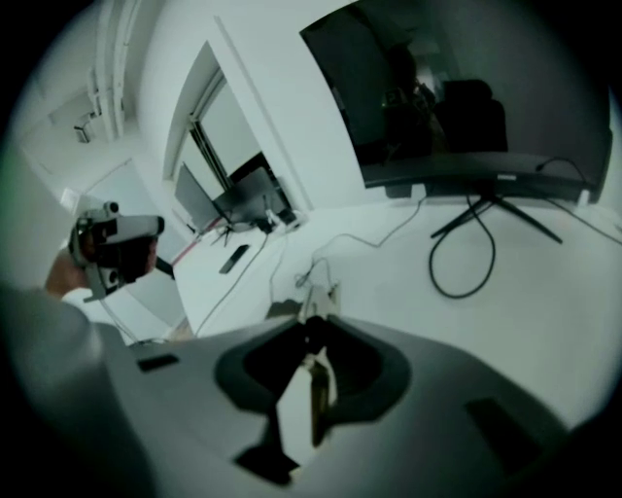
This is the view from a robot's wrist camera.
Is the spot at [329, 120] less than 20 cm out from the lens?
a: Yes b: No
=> b
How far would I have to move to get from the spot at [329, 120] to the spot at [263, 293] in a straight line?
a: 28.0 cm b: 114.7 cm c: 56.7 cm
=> c
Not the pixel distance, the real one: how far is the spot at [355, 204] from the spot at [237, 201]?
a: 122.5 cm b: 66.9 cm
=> b
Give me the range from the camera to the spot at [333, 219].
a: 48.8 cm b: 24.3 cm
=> a
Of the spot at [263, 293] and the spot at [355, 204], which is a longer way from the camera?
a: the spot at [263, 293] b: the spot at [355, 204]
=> b
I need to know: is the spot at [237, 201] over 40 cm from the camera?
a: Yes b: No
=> a
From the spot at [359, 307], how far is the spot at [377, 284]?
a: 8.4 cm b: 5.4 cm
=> b
